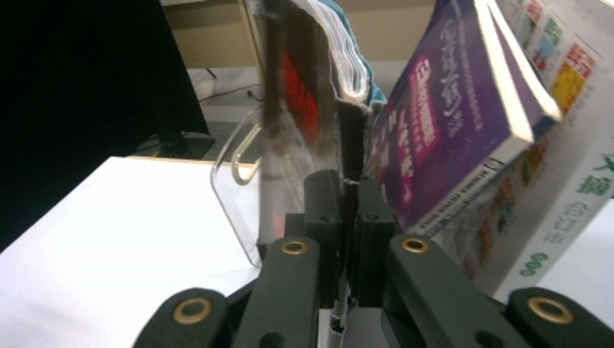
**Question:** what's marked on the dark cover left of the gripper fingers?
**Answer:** It has a red patch on it.

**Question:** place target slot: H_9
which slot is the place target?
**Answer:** The place target is slot H_9.

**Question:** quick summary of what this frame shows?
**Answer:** A black two-finger gripper is reaching in among several books standing on a white table, with a dark screen-like panel off to the left.

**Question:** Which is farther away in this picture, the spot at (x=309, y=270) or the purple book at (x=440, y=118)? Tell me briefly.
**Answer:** The purple book at (x=440, y=118) is the farther one.

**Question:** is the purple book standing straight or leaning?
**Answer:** leaning to one side

